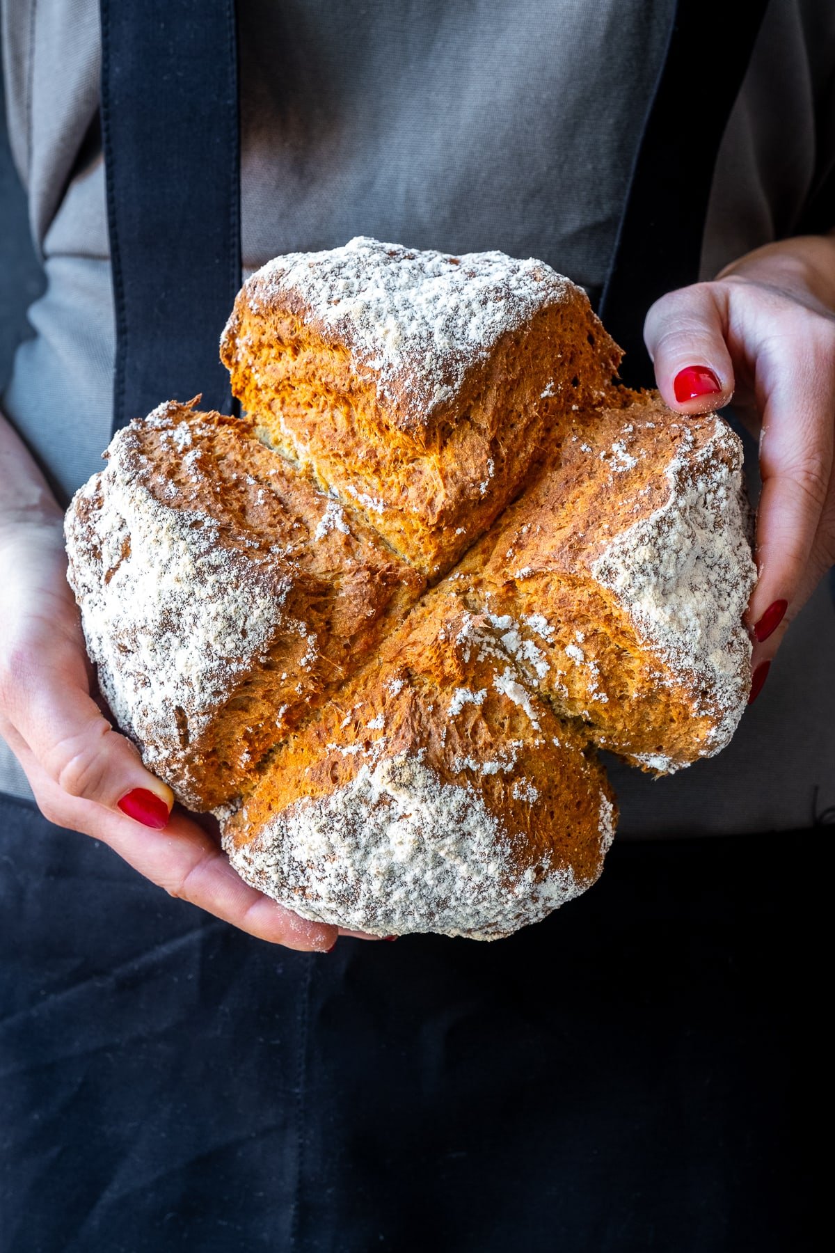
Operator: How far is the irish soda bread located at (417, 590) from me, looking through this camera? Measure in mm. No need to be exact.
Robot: ~360 mm
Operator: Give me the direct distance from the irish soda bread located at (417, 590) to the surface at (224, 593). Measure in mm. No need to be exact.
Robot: ~52 mm
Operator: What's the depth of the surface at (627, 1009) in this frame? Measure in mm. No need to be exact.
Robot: ~435 mm
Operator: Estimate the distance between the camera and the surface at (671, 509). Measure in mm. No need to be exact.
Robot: ~339 mm
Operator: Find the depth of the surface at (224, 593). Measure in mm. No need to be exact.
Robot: ~342 mm
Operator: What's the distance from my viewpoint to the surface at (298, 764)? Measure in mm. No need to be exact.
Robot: ~354 mm
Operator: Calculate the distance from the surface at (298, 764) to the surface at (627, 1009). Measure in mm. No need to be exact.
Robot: ~155 mm
